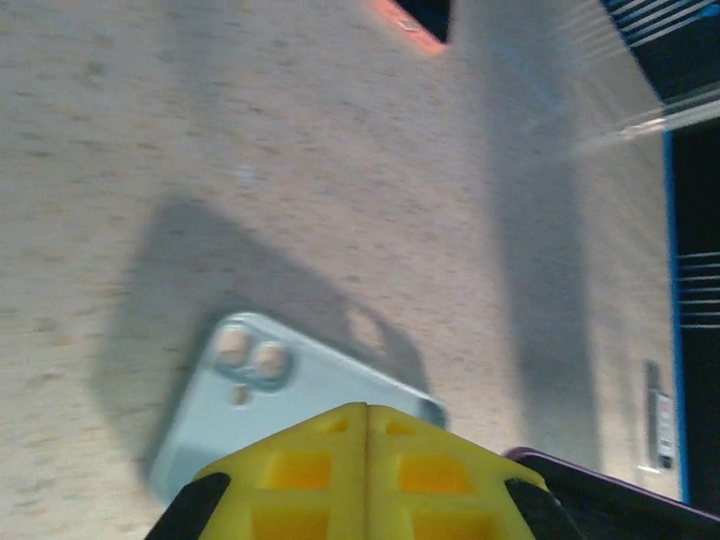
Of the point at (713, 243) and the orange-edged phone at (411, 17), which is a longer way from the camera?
The point at (713, 243).
